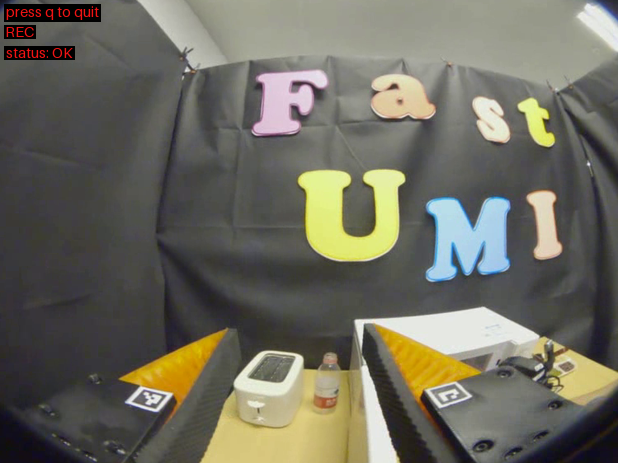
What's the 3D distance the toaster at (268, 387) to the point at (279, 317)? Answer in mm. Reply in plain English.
About 337 mm.
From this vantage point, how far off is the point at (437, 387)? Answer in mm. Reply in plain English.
Close to 75 mm.
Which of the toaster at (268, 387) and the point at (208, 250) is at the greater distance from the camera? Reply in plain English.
That's the point at (208, 250).
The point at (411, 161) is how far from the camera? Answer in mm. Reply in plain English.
Looks like 844 mm.
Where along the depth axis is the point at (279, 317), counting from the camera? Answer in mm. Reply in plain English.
Estimated at 815 mm.
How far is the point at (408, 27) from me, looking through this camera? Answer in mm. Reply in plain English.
Estimated at 1483 mm.
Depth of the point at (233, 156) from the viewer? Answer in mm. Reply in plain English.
The point at (233, 156) sits about 884 mm away.
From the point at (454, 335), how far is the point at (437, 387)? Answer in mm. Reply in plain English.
Just about 588 mm.
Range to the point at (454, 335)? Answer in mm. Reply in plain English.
It's about 525 mm away.
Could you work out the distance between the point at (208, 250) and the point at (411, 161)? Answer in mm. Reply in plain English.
Approximately 781 mm.
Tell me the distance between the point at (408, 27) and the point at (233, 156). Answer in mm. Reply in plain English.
Roughly 2114 mm in a straight line.
